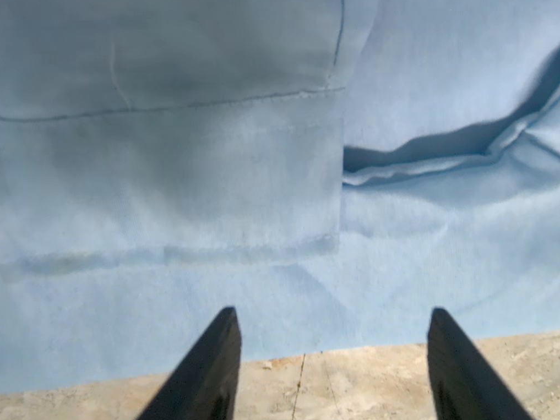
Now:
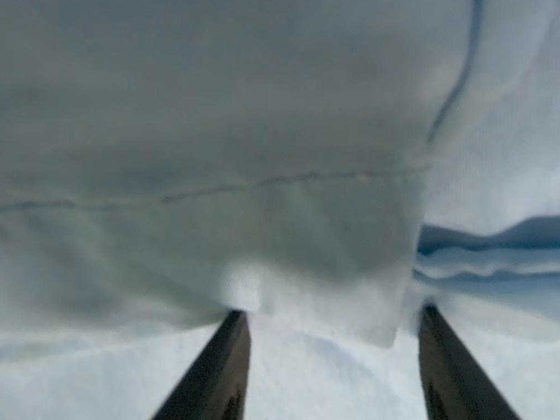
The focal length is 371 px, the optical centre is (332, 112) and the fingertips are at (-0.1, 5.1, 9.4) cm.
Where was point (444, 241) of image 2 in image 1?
[361, 162]
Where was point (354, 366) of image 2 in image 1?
[310, 279]
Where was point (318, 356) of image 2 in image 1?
[283, 272]
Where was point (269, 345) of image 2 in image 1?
[245, 267]
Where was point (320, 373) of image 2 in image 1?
[284, 286]
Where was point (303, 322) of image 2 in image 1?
[270, 240]
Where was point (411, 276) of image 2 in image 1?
[342, 185]
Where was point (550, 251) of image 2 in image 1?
[426, 160]
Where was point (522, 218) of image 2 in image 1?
[408, 139]
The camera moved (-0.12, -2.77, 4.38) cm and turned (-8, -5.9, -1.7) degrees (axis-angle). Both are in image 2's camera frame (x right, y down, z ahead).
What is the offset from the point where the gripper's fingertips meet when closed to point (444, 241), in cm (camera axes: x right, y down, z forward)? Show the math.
In image 1: (361, 162)
Lens distortion: small
Corrected for the turn = (361, 162) rotated by (8, 5.9, 1.7) degrees = (399, 112)
Parallax in y = 112 - 241 = -129 px
Pixels from centre = 112 - 112 = 0 px
Depth = (focal length × move down - pixels from centre × move ahead) / parallax = (371 × (-2.77) - 0 × 4.38) / (-129) = (-1027.67 - 0) / (-129) = -1027.67 / (-129) = 8.0 cm
Right of the camera ≈ 2.4 cm
Down from the camera ≈ 2.6 cm
Offset = (right, down, depth) - fingertips = (2.4, 2.6, 8.0) - (-0.1, 5.1, 9.4) = (2.5, -2.5, -1.4) cm
If I closed now, would that point be between the fingertips? no
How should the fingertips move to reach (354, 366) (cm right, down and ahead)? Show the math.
In image 1: (310, 279)
Lens distortion: small
Corrected for the turn = (310, 279) rotated by (8, 5.9, 1.7) degrees = (344, 220)
Parallax in y = 220 - 366 = -146 px
Pixels from centre = 220 - 112 = 108 px
Depth = (focal length × move down - pixels from centre × move ahead) / parallax = (371 × (-2.77) - 108 × 4.38) / (-146) = (-1027.67 - 473.04) / (-146) = -1500.71 / (-146) = 10.3 cm
Right of the camera ≈ 0.6 cm
Down from the camera ≈ 6.6 cm
Offset = (right, down, depth) - fingertips = (0.6, 6.6, 10.3) - (-0.1, 5.1, 9.4) = (0.7, 1.5, 0.9) cm
If I closed now, would that point be between the fingertips? maybe
